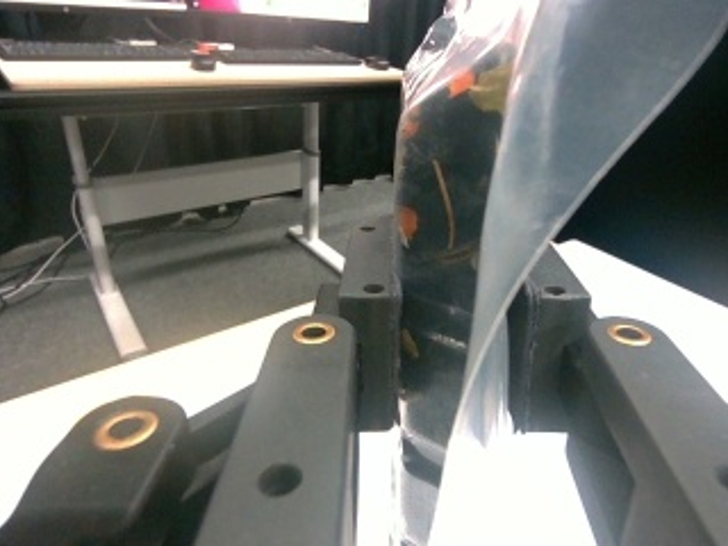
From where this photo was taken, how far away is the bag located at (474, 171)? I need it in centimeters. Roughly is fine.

About 8 centimeters

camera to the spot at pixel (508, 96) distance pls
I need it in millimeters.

About 72 millimeters

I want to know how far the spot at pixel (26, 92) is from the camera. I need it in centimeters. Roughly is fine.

About 91 centimeters

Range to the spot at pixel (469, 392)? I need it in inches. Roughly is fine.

About 3 inches

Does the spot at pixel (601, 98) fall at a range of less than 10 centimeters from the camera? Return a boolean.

True

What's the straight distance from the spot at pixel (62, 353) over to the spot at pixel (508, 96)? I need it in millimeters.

About 1655 millimeters

